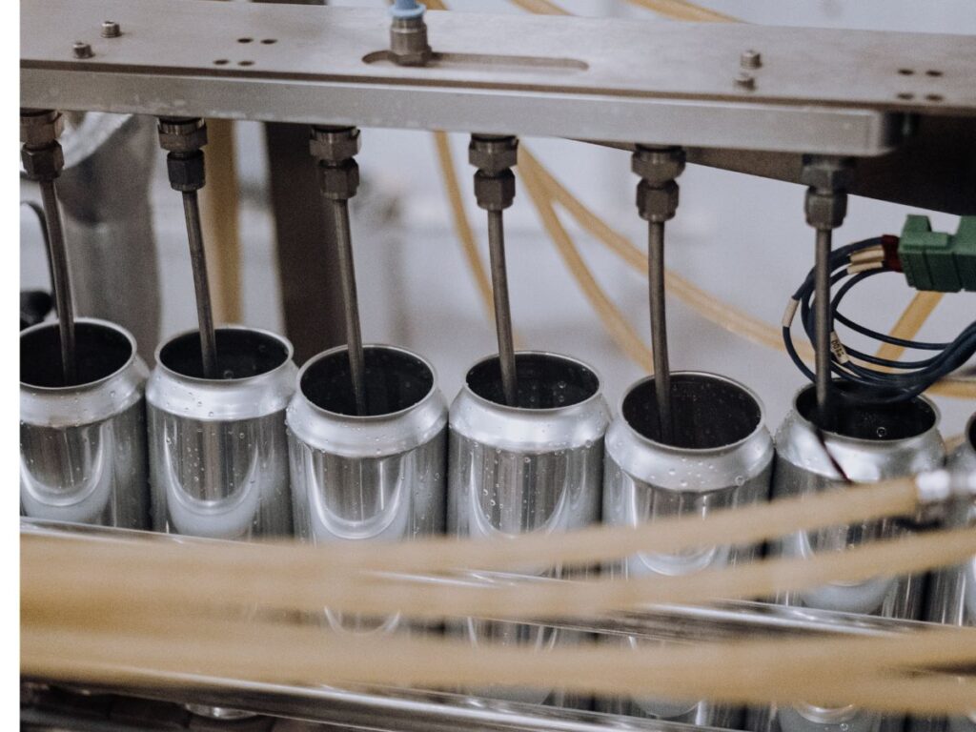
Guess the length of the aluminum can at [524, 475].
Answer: 5.6 inches
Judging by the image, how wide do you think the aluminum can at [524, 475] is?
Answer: 2.4 inches
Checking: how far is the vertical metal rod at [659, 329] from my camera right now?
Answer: 26.3 inches
